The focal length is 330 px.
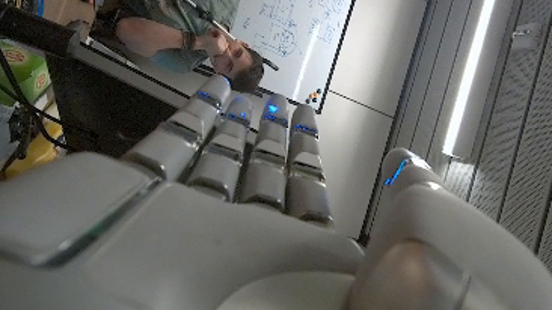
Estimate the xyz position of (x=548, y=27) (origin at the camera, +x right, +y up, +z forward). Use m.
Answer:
(1.250, 0.539, 1.319)

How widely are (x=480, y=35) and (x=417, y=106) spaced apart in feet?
2.097

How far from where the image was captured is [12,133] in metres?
0.754

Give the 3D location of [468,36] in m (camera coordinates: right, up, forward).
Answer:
(1.158, 0.658, 1.809)

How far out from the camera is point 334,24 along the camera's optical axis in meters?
1.970

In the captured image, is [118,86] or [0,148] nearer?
[118,86]

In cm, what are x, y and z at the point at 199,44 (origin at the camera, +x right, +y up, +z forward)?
(-31.5, 44.4, 147.7)

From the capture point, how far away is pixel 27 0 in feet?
2.070

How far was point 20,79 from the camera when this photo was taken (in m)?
0.641

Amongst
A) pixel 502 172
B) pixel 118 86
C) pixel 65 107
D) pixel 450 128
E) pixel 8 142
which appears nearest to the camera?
pixel 118 86

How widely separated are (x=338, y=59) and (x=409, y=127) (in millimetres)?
649

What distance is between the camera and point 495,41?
60.77 inches

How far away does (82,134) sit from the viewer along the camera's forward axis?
28.32 inches

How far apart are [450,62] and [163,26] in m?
1.623

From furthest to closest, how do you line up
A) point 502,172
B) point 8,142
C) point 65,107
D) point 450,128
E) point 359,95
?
point 359,95 → point 450,128 → point 502,172 → point 8,142 → point 65,107

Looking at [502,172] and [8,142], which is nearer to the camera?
[8,142]

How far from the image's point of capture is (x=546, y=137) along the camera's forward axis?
1243mm

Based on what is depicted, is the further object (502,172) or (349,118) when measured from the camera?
(349,118)

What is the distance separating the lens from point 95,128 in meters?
0.685

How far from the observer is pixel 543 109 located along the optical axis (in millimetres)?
1274

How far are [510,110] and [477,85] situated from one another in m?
0.207

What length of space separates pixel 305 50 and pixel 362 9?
60.2 cm

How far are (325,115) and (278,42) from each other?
1.899ft
